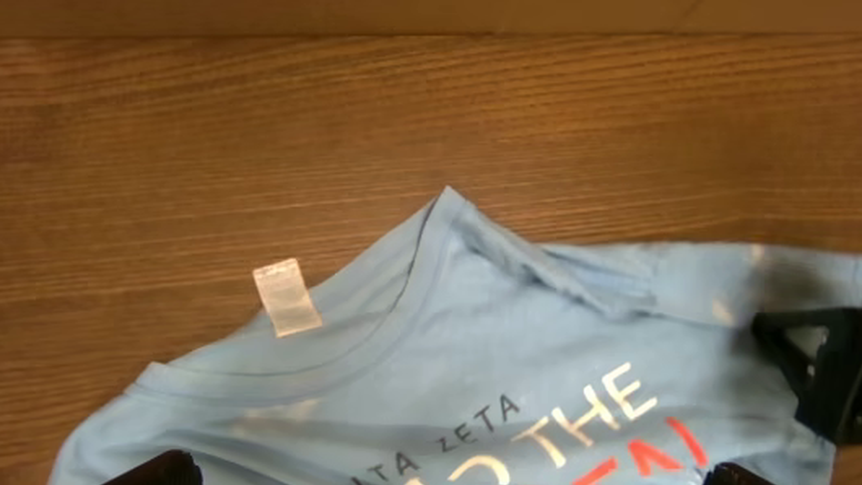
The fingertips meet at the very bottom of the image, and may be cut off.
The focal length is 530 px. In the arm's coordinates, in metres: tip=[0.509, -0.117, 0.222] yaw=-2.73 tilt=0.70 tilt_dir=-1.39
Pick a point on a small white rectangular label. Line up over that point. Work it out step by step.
Small white rectangular label: pixel (277, 277)
Going straight down, the gripper lands at: (378, 435)
Offset right in the image ≈ -0.065 m
Offset up in the image ≈ 0.092 m
Image right, in the arm's axes = (cos(yaw), sin(yaw)) = (cos(-2.73), sin(-2.73)) = (-0.916, -0.400)
Image up, in the arm's axes = (-sin(yaw), cos(yaw)) = (0.400, -0.916)
Move = offset right × image right + offset up × image up = -0.065 × (-0.916, -0.400) + 0.092 × (0.400, -0.916) = (0.096, -0.058) m
New position = tip + move = (0.509, -0.117) + (0.096, -0.058) = (0.605, -0.175) m
Length of the move = √(0.096² + (-0.058)²) = 0.112 m
Lined up already (within 0.02 m)? 0.112 ≥ 0.02, so no
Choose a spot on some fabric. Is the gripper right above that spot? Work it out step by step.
Fabric: pixel (472, 438)
Going straight down, the gripper lands at: (378, 435)
Offset right in the image ≈ 0.057 m
Offset up in the image ≈ -0.002 m
Image right, in the arm's axes = (cos(yaw), sin(yaw)) = (cos(-2.73), sin(-2.73)) = (-0.916, -0.400)
Image up, in the arm's axes = (-sin(yaw), cos(yaw)) = (0.400, -0.916)
Move = offset right × image right + offset up × image up = 0.057 × (-0.916, -0.400) + (-0.002) × (0.400, -0.916) = (-0.053, -0.021) m
New position = tip + move = (0.509, -0.117) + (-0.053, -0.021) = (0.456, -0.138) m
Length of the move = √((-0.053)² + (-0.021)²) = 0.057 m
Lined up (within 0.02 m)? 0.057 ≥ 0.02, so no
